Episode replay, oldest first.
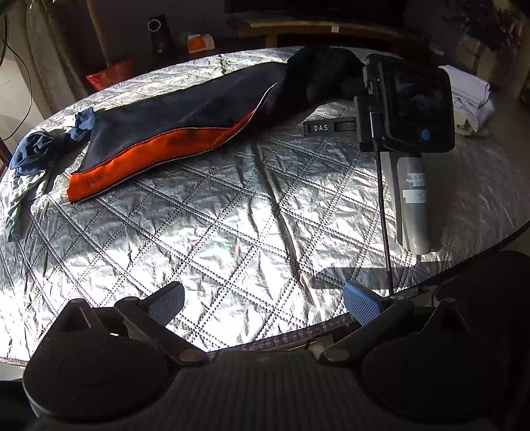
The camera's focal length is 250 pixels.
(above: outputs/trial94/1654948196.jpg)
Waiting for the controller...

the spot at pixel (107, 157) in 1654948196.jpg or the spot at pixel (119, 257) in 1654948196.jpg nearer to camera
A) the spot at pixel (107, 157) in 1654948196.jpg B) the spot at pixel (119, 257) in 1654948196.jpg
B) the spot at pixel (119, 257) in 1654948196.jpg
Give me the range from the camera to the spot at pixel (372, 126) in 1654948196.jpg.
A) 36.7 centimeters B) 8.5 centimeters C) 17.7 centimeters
C) 17.7 centimeters
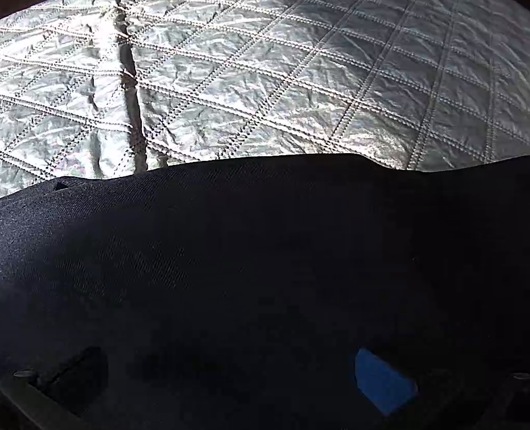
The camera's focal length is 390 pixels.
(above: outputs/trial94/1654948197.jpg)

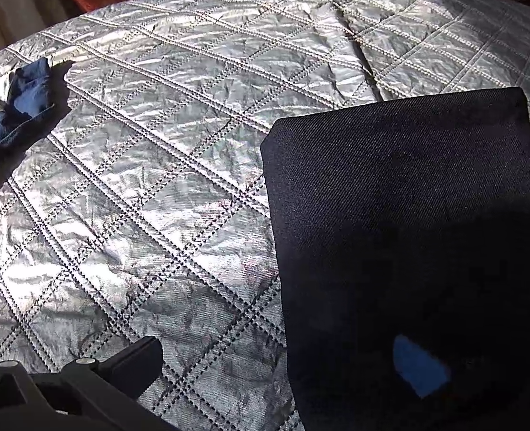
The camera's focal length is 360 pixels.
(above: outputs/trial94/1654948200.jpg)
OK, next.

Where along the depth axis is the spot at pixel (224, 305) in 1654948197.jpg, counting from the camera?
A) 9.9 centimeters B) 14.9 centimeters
B) 14.9 centimeters
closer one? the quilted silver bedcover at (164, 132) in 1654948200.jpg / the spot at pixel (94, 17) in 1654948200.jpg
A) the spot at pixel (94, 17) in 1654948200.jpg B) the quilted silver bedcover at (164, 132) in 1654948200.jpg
B) the quilted silver bedcover at (164, 132) in 1654948200.jpg
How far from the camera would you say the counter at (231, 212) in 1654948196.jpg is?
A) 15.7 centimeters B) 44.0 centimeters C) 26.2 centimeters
C) 26.2 centimeters
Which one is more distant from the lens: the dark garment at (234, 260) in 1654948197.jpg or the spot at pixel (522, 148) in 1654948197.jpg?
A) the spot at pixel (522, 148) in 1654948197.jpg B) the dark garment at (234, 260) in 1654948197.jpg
A) the spot at pixel (522, 148) in 1654948197.jpg
